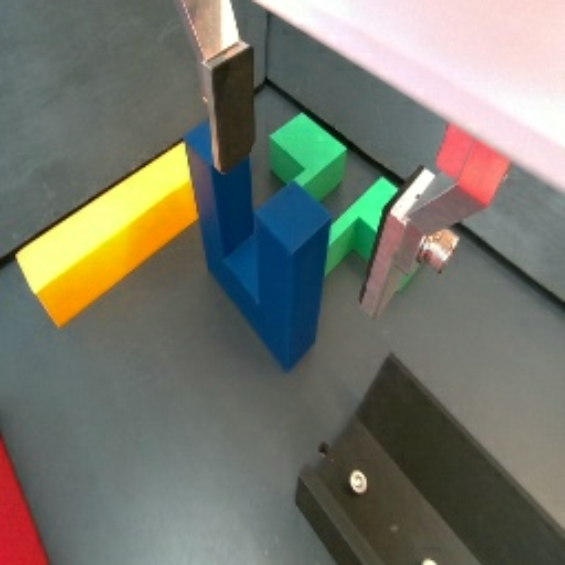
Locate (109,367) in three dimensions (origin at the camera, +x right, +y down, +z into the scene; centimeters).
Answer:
(-12.3, 4.6, 25.3)

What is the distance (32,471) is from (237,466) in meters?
0.132

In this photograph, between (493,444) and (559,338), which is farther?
(559,338)

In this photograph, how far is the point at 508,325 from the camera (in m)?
0.270

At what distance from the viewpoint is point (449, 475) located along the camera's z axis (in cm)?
19.9

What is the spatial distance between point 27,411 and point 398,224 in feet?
0.852

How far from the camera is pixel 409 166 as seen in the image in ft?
1.090

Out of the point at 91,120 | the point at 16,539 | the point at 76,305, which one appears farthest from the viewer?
the point at 91,120

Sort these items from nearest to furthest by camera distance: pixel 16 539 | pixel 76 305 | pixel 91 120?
pixel 16 539 < pixel 76 305 < pixel 91 120

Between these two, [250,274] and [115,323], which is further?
[115,323]

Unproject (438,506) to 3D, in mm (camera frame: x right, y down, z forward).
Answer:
(96, 98, 203)

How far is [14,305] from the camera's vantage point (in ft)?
0.910

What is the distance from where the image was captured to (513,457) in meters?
0.224

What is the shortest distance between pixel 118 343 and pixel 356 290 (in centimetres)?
19.1

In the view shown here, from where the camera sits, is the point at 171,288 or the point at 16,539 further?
the point at 171,288

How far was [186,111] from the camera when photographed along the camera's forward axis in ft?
1.224

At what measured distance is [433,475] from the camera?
0.203 m

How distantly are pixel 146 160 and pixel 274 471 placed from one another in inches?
10.36

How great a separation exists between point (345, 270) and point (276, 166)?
0.108 meters

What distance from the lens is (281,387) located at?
0.247m

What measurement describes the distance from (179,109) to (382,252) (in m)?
0.314

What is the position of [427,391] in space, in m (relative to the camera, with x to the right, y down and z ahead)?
(0.091, 0.048, 0.206)

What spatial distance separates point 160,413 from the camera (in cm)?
23.7
